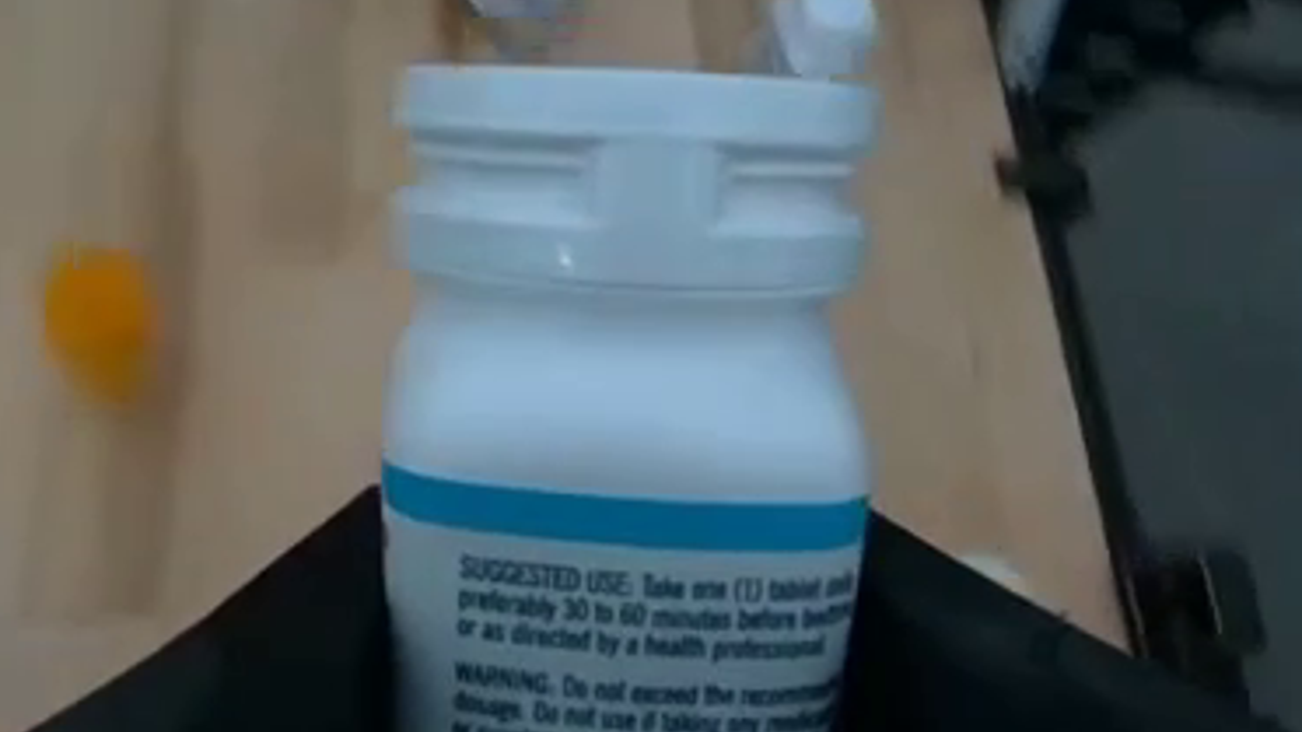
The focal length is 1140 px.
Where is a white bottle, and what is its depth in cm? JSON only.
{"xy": [621, 422], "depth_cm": 7.6}
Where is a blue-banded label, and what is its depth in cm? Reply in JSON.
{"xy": [621, 625], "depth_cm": 7.7}
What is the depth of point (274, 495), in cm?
47.3
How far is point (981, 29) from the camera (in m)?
0.690
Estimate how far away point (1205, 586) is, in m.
0.510
